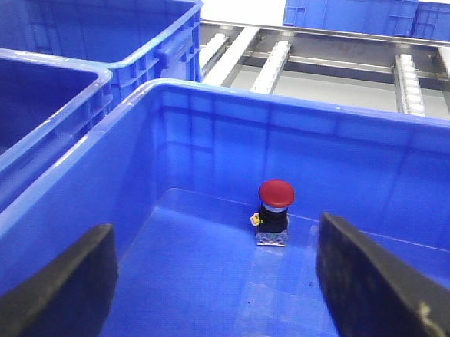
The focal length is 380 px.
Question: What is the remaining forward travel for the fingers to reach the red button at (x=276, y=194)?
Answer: 24.6 centimeters.

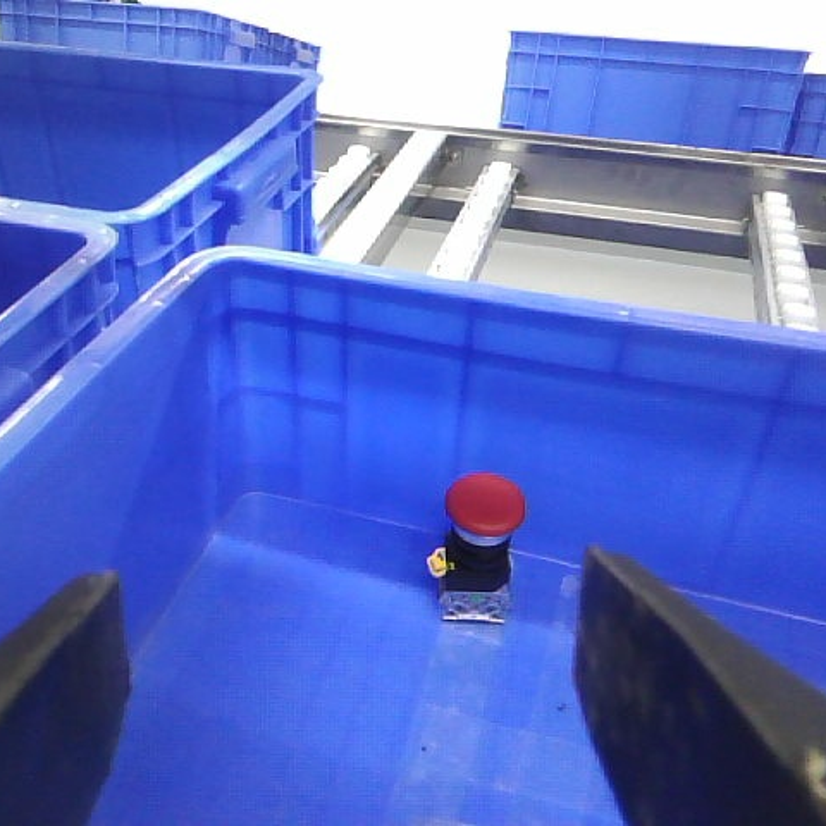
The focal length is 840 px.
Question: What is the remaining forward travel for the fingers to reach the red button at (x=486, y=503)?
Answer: 24.8 centimeters.

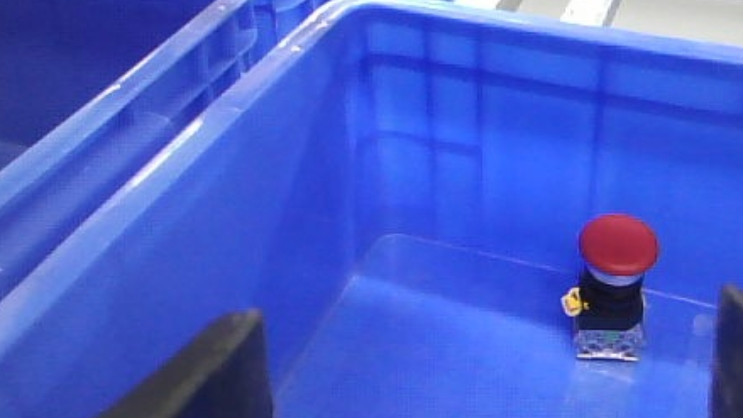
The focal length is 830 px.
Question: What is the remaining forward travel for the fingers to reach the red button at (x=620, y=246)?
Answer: 24.8 centimeters.

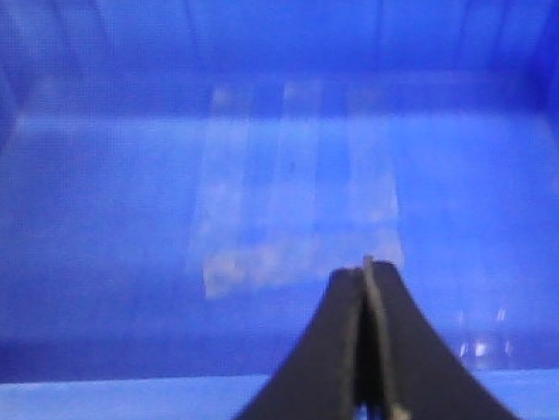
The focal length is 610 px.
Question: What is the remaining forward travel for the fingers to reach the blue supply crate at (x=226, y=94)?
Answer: 35.8 centimeters.

